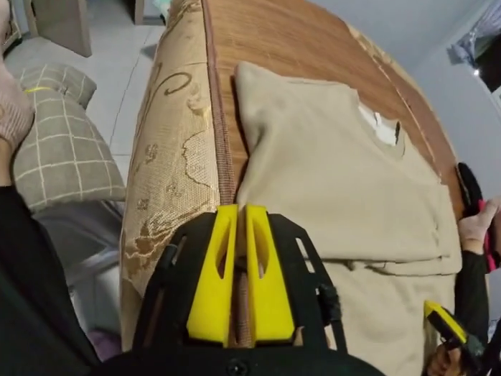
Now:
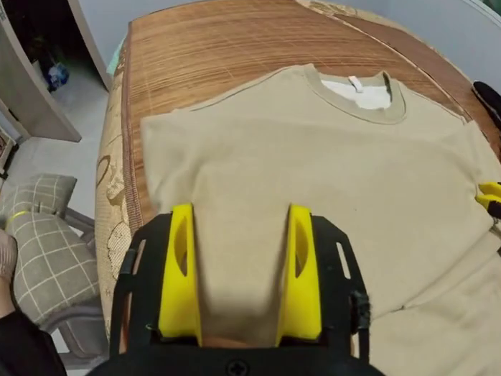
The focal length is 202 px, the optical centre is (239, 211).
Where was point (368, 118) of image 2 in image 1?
[380, 146]
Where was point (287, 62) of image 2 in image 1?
[337, 79]
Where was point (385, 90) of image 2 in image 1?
[394, 134]
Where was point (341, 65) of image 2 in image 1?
[370, 100]
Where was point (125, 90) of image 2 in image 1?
[208, 28]
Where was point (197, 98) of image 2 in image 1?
[274, 70]
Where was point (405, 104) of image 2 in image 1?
[404, 149]
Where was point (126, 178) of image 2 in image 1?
[213, 100]
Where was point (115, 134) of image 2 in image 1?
[198, 60]
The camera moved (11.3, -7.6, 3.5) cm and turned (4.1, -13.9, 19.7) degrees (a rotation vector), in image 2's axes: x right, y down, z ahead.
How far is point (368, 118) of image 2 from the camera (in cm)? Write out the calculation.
Match in image 1: (380, 146)
Lens distortion: too large to triangulate
Depth ≈ 24.3 cm
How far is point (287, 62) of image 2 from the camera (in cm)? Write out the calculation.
Match in image 1: (337, 79)
Lens distortion: too large to triangulate
Depth ≈ 32.2 cm
